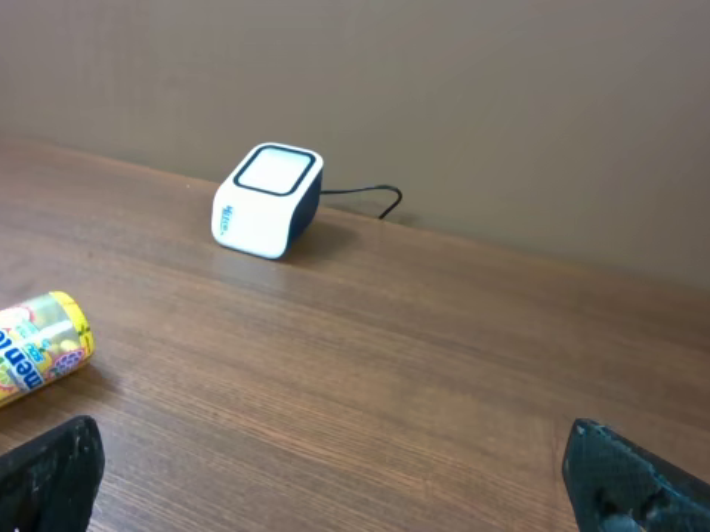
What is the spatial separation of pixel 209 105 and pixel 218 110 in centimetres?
1.4

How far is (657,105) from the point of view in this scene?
50.4cm

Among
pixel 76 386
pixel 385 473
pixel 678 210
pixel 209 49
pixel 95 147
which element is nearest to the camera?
pixel 385 473

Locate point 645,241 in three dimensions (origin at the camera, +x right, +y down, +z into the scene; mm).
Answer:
(336, -28, 568)

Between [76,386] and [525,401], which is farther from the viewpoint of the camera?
[525,401]

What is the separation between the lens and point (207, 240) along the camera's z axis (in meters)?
0.527

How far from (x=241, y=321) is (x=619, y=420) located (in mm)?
304

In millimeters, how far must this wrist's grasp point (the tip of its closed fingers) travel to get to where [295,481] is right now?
210

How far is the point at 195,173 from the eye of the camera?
2.285 ft

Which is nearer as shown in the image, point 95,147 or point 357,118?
point 357,118

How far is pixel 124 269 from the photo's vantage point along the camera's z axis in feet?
1.479

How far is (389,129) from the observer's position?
59.1 cm

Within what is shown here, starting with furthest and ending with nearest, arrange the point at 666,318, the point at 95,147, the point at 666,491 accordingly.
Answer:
1. the point at 95,147
2. the point at 666,318
3. the point at 666,491

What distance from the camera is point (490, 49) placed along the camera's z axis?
20.59 inches

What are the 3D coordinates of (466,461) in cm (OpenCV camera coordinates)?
(7.1, 12.6, 31.1)

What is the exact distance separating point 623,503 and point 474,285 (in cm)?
44.4

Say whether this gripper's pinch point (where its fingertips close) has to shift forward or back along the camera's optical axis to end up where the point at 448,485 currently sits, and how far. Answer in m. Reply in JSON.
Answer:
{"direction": "forward", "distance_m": 0.199}

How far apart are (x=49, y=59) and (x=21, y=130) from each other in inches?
5.64

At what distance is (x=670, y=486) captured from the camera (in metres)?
0.068

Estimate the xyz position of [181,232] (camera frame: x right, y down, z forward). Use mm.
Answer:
(-196, -38, 533)

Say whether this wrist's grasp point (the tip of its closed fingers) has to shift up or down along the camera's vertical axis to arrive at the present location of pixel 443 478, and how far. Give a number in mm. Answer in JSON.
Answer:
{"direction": "down", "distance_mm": 96}

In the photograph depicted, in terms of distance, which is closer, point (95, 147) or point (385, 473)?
point (385, 473)

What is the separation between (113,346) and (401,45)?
435 millimetres

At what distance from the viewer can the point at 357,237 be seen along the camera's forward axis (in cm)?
57.9

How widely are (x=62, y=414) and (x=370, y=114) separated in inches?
17.89

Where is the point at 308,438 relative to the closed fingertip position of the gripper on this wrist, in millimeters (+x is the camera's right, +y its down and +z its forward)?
(-26, 77, 215)

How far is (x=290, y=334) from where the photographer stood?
401 mm
